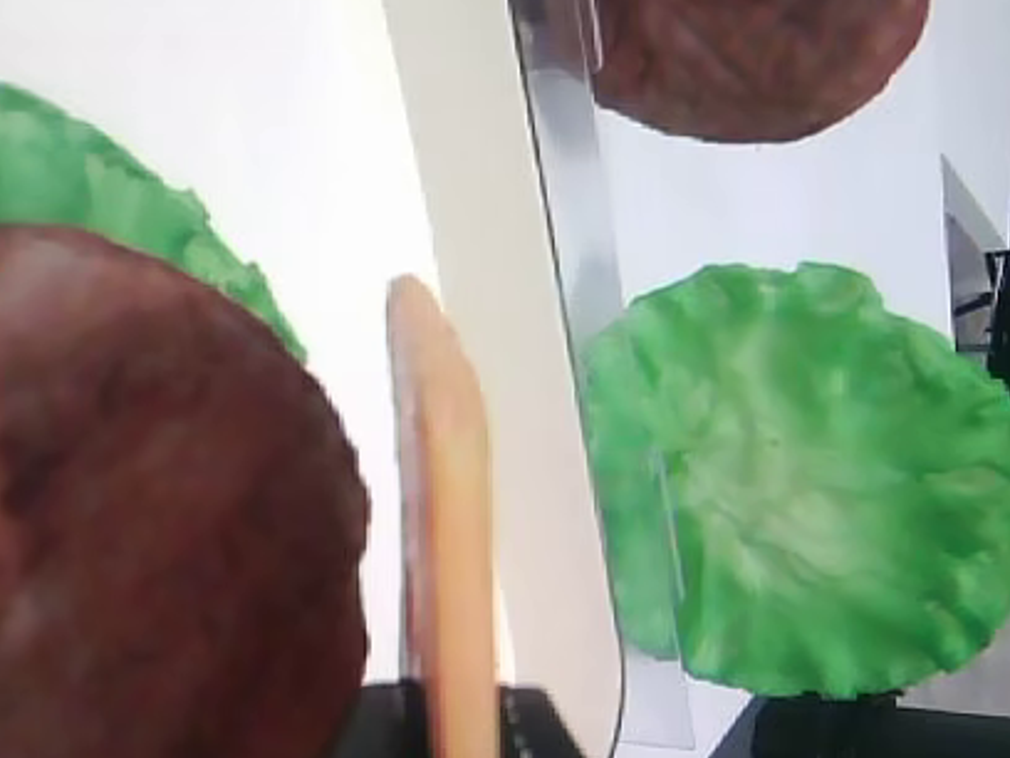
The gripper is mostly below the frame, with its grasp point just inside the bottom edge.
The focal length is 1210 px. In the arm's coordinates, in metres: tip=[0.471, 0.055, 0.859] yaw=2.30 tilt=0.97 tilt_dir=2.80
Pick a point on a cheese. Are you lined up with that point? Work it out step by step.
Cheese: pixel (446, 486)
Going straight down, the gripper lands at: (186, 700)
Gap right in the image ≈ -0.023 m (measured parallel to the ground, though from here the point appears right of the landing spot)
Gap up in the image ≈ 0.024 m
Image right, in the arm's axes = (cos(yaw), sin(yaw)) = (cos(2.30), sin(2.30)) = (-0.666, 0.746)
Image up, in the arm's axes = (-sin(yaw), cos(yaw)) = (-0.746, -0.666)
Move = gap right * image right + gap up * image up = -0.023 * (-0.666, 0.746) + 0.024 * (-0.746, -0.666) = (-0.003, -0.033) m
Target = tip + move = (0.471, 0.055) + (-0.003, -0.033) = (0.468, 0.022) m
Distance to move = sqrt((-0.003)^2 + (-0.033)^2) = 0.033 m
Lined up (within 0.02 m)? 0.033 >= 0.02, so no
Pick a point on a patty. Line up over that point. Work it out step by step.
Patty: pixel (18, 632)
Going straight down, the gripper lands at: (186, 700)
Gap right in the image ≈ -0.025 m
Gap up in the image ≈ 0.010 m
Image right, in the arm's axes = (cos(yaw), sin(yaw)) = (cos(2.30), sin(2.30)) = (-0.666, 0.746)
Image up, in the arm's axes = (-sin(yaw), cos(yaw)) = (-0.746, -0.666)
Move = gap right * image right + gap up * image up = -0.025 * (-0.666, 0.746) + 0.010 * (-0.746, -0.666) = (0.009, -0.025) m
Target = tip + move = (0.471, 0.055) + (0.009, -0.025) = (0.480, 0.030) m
Distance to move = sqrt(0.009^2 + (-0.025)^2) = 0.027 m
Lined up to begin with (within 0.02 m)? 0.027 >= 0.02, so no
